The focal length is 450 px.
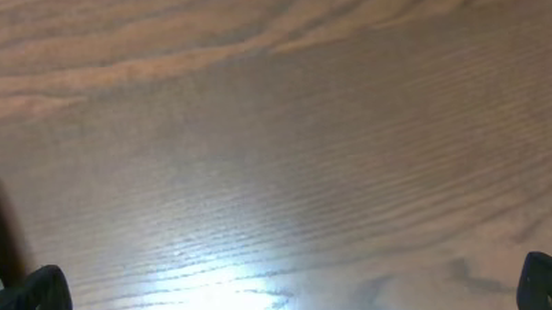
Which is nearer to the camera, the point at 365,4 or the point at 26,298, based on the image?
the point at 26,298

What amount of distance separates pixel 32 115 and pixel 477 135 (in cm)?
33.0

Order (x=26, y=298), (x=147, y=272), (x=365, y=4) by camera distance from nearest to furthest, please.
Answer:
(x=26, y=298)
(x=365, y=4)
(x=147, y=272)

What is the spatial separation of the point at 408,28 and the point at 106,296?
302 millimetres

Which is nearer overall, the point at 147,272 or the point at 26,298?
the point at 26,298

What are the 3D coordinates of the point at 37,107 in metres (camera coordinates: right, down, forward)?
(-0.177, -0.035, 0.331)

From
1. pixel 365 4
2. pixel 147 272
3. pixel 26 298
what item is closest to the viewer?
pixel 26 298

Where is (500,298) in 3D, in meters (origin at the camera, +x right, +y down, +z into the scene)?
(0.170, 0.108, 0.335)

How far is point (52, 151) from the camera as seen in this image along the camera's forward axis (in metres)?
0.334

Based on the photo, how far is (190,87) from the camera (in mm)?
327

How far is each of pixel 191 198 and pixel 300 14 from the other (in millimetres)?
157

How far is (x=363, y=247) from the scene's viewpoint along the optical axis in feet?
1.098

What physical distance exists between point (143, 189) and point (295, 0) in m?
0.179

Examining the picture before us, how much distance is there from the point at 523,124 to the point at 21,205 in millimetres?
380

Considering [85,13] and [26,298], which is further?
[85,13]

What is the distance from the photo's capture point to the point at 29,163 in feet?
1.100

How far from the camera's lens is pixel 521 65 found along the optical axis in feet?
1.050

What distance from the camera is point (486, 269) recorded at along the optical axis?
33.4 centimetres

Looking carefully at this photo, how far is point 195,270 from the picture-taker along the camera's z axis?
339 millimetres

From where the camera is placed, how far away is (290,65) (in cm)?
32.4

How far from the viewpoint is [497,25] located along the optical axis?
12.53 inches

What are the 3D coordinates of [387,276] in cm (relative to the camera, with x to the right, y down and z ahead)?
(8.4, 9.1, 33.6)

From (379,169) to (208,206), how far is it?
0.130 meters
